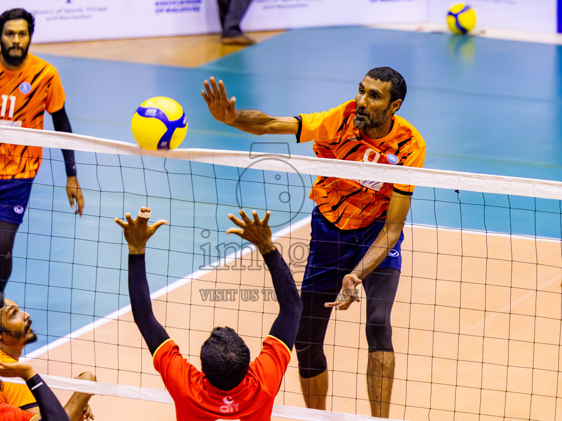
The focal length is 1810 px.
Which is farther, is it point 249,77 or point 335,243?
point 249,77

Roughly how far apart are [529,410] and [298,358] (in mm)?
2063

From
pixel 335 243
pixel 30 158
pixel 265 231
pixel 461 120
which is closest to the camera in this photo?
pixel 265 231

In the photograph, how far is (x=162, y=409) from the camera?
42.5 feet

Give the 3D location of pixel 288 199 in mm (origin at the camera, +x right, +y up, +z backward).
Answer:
(80, 115, -18751)

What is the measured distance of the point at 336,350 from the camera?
14306 millimetres

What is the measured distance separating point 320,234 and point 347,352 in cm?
295

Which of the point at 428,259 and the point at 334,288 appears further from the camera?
the point at 428,259

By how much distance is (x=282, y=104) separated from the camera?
25.5 metres

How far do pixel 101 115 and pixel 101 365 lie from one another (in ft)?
36.5

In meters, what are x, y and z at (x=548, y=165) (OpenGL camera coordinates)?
(3.21, 0.54, -21.76)

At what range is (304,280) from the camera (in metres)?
11.5

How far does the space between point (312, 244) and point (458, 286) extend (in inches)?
194

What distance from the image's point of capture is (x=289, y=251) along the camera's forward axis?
1709 centimetres

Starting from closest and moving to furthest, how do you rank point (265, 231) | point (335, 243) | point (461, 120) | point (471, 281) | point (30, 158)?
point (265, 231)
point (335, 243)
point (30, 158)
point (471, 281)
point (461, 120)

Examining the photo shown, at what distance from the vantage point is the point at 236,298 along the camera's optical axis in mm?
15800

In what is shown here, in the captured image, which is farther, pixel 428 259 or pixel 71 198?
pixel 428 259

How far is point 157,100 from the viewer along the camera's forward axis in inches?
413

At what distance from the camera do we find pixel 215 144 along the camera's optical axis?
2257cm

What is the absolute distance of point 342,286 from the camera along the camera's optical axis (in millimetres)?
10146

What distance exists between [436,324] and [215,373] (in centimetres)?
731

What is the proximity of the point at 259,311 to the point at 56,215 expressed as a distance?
13.0 feet

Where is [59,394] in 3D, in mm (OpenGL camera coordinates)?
(-1611, -1341, -13201)
